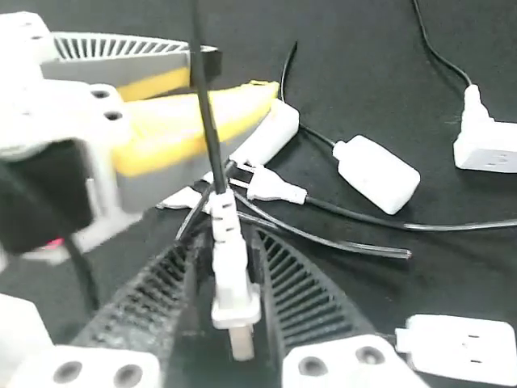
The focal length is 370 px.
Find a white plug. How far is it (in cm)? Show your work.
Position in the image: (374, 171)
Opposite edges: (337, 141), (410, 198)
Size in pixels = √((410 - 337)² + (198 - 141)²) = 93 px
Physical size ≈ 5.8 cm
Depth = focal length × physical size / size in pixels = 370 × 5.8 / 93 = 23.1 cm
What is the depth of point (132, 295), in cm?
9.3
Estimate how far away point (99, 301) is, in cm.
22.9
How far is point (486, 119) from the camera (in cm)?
23.3
